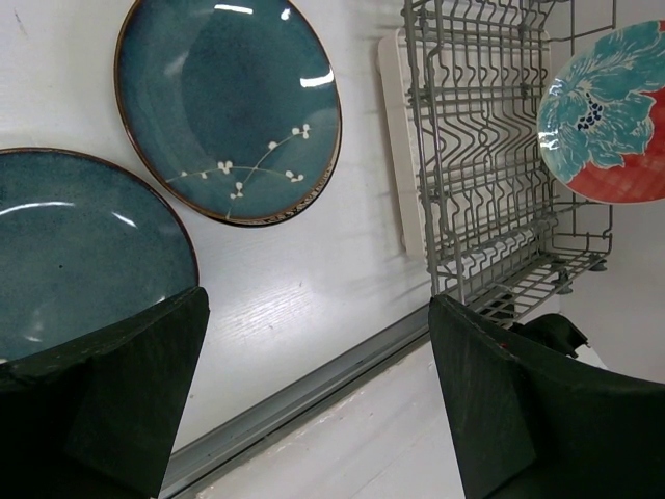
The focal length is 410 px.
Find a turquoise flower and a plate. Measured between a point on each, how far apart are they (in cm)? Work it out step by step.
Turquoise flower: at (594, 120), depth ≈ 52.6 cm
Plate: at (227, 87), depth ≈ 36.9 cm
Offset across the image ≈ 43.8 cm
Depth offset = 52.6 − 36.9 = 15.7 cm
Distance = √(offset across the image² + depth offset²) = √(43.8² + 15.7²) = 46.5 cm
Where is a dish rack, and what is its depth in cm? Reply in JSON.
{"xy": [509, 238], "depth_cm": 65.7}
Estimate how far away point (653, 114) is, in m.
0.488
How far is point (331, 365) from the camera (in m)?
0.510
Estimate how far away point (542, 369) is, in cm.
7.7
